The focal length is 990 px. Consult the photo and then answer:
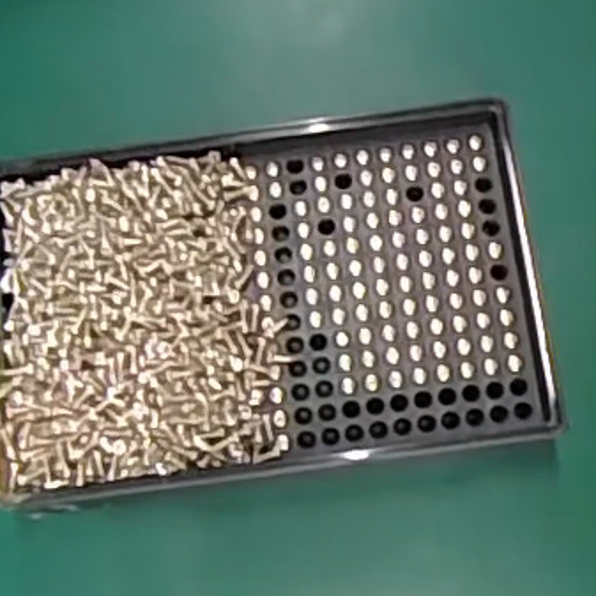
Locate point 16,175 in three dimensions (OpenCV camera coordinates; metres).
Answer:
(-0.073, -0.032, 0.259)

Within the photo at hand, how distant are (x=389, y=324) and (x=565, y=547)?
0.240ft

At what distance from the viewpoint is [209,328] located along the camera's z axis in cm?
25.0

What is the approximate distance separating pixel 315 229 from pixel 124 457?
0.249 feet

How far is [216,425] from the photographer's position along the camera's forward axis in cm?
24.4

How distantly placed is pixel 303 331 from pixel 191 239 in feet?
0.122

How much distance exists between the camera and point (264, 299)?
254 mm

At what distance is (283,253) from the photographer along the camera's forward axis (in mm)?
258

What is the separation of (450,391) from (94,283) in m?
0.093

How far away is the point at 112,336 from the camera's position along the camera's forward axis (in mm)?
246

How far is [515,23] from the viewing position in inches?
11.73

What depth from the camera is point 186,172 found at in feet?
0.849

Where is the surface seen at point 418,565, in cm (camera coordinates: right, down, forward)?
(3.1, 6.9, 25.3)

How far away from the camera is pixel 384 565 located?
252 millimetres

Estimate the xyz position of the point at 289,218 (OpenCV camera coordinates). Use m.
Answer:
(-0.002, -0.021, 0.260)

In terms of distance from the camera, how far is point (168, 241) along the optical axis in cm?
25.4

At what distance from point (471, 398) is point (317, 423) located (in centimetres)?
3.9

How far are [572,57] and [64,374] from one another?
0.172 meters
